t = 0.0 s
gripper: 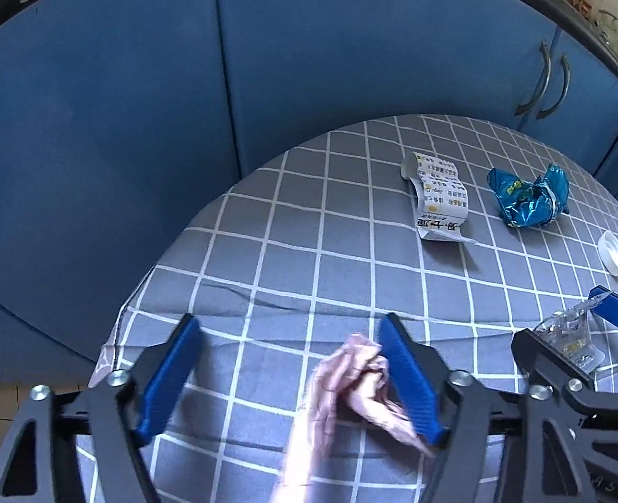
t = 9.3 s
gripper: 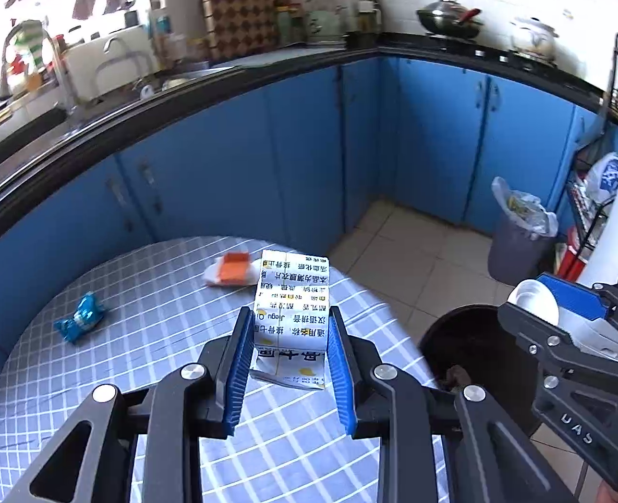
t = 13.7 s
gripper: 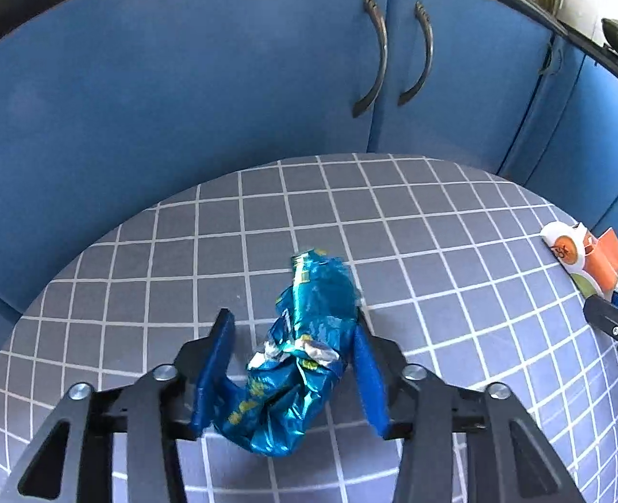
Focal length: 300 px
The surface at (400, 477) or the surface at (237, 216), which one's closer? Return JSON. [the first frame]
{"value": "surface at (400, 477)"}
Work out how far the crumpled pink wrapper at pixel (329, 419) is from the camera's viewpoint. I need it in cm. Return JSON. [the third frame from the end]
{"value_cm": 9.2}
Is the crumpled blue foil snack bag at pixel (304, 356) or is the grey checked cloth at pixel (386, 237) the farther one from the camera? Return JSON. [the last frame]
{"value": "grey checked cloth"}
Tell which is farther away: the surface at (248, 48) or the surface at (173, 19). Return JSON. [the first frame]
{"value": "surface at (248, 48)"}
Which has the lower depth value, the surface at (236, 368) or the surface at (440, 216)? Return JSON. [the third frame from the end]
{"value": "surface at (236, 368)"}
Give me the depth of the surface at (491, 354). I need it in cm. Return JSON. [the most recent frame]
{"value_cm": 12.1}
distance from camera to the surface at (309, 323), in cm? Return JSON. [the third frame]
{"value_cm": 9.7}
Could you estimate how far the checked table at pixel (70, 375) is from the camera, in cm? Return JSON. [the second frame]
{"value_cm": 24.7}
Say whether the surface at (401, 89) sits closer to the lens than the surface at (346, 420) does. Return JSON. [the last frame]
{"value": false}
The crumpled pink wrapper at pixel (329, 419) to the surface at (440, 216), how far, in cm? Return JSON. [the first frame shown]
{"value_cm": 11.2}
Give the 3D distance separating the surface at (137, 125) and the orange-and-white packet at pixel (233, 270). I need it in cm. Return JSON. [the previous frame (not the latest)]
{"value_cm": 30.4}
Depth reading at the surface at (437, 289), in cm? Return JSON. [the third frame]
{"value_cm": 14.1}
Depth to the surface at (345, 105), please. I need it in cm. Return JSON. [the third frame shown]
{"value_cm": 22.1}
